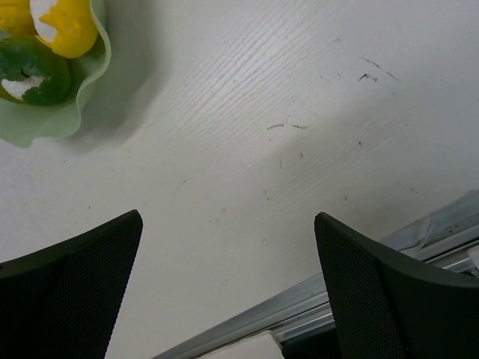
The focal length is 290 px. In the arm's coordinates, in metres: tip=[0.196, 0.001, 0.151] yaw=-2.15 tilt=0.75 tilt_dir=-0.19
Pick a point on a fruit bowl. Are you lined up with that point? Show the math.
Fruit bowl: at (24, 123)
Where the gripper would land if lowered vertically: (282, 173)
Error right in the image ≈ -0.271 m
Error up in the image ≈ 0.044 m
Image right, in the arm's axes = (cos(yaw), sin(yaw)) = (cos(-2.15), sin(-2.15)) = (-0.547, -0.837)
Image up, in the arm's axes = (-sin(yaw), cos(yaw)) = (0.837, -0.547)
Move = error right × image right + error up × image up = -0.271 × (-0.547, -0.837) + 0.044 × (0.837, -0.547) = (0.185, 0.203) m
New position = tip + move = (0.196, 0.001) + (0.185, 0.203) = (0.381, 0.204) m
Distance to move = √(0.185² + 0.203²) = 0.275 m
Lined up (within 0.02 m)? 0.275 ≥ 0.02, so no
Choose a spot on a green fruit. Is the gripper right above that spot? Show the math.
Green fruit: at (35, 78)
Where the gripper would land if lowered vertically: (282, 173)
Error right in the image ≈ -0.240 m
Error up in the image ≈ 0.088 m
Image right, in the arm's axes = (cos(yaw), sin(yaw)) = (cos(-2.15), sin(-2.15)) = (-0.547, -0.837)
Image up, in the arm's axes = (-sin(yaw), cos(yaw)) = (0.837, -0.547)
Move = error right × image right + error up × image up = -0.240 × (-0.547, -0.837) + 0.088 × (0.837, -0.547) = (0.205, 0.153) m
New position = tip + move = (0.196, 0.001) + (0.205, 0.153) = (0.401, 0.154) m
Distance to move = √(0.205² + 0.153²) = 0.256 m
Lined up (within 0.02 m)? 0.256 ≥ 0.02, so no
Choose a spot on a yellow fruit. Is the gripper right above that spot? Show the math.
Yellow fruit: at (16, 18)
Where the gripper would land if lowered vertically: (282, 173)
Error right in the image ≈ -0.259 m
Error up in the image ≈ 0.144 m
Image right, in the arm's axes = (cos(yaw), sin(yaw)) = (cos(-2.15), sin(-2.15)) = (-0.547, -0.837)
Image up, in the arm's axes = (-sin(yaw), cos(yaw)) = (0.837, -0.547)
Move = error right × image right + error up × image up = -0.259 × (-0.547, -0.837) + 0.144 × (0.837, -0.547) = (0.262, 0.138) m
New position = tip + move = (0.196, 0.001) + (0.262, 0.138) = (0.458, 0.139) m
Distance to move = √(0.262² + 0.138²) = 0.296 m
Lined up (within 0.02 m)? 0.296 ≥ 0.02, so no
